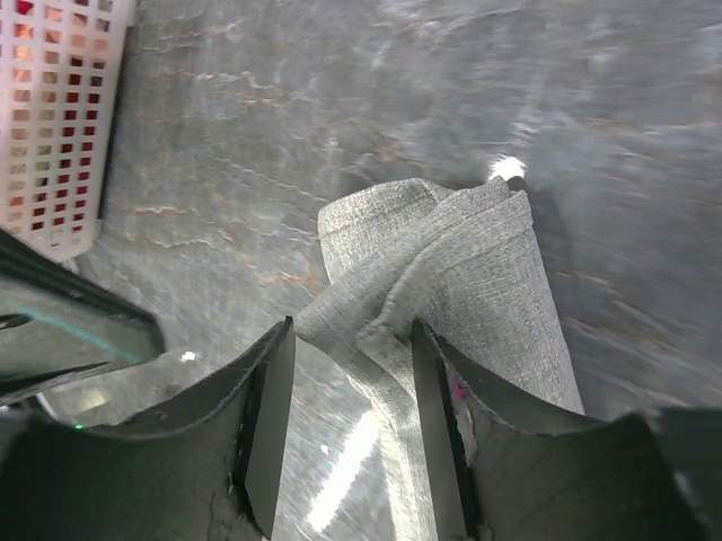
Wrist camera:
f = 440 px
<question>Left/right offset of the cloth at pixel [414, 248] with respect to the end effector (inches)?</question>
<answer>0.8 in right</answer>
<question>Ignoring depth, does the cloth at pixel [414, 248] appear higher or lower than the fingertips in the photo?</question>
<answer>higher</answer>
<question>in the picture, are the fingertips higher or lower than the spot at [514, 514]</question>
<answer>higher</answer>
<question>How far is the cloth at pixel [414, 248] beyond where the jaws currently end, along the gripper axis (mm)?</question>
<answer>20 mm</answer>
